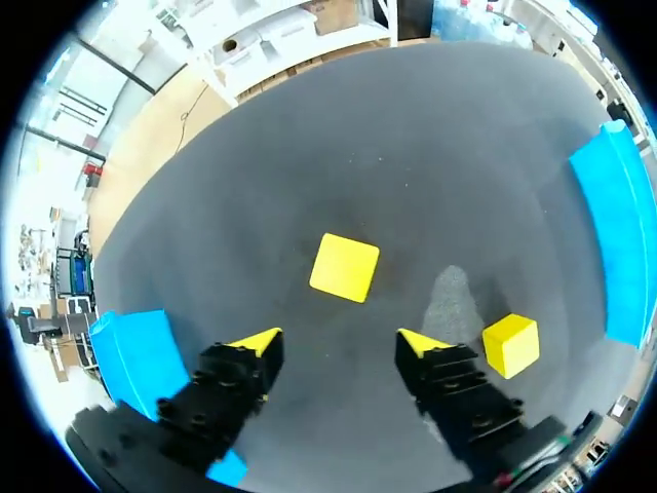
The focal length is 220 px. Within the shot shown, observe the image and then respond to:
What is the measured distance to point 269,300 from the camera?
0.148 m

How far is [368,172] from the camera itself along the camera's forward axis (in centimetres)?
14.3

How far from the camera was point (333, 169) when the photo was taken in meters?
0.147

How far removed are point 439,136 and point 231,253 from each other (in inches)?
7.34

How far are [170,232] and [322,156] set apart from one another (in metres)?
0.169

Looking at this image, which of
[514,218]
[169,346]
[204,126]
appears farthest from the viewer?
[204,126]

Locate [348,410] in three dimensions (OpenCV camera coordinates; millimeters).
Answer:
(7, 120, 131)

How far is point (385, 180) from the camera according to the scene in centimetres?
14.1

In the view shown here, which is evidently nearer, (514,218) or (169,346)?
(514,218)

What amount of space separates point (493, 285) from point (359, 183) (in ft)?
0.391

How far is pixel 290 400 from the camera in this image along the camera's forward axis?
13.9 centimetres

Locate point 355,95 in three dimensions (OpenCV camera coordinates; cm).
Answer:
(1.5, -13.4, 15.0)

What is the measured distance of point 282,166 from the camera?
0.506ft

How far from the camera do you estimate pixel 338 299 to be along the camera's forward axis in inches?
5.50

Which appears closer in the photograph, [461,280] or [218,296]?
[461,280]

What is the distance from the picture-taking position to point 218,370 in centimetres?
6.3

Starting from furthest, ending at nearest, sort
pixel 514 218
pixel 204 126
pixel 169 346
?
pixel 204 126, pixel 169 346, pixel 514 218

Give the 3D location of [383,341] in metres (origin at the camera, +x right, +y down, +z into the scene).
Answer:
(0.030, 0.060, 0.132)

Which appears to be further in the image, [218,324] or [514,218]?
[218,324]

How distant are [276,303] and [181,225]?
12.8 cm

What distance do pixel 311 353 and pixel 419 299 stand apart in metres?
0.083

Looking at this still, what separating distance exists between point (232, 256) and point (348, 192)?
101 millimetres

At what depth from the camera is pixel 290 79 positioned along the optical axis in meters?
0.163
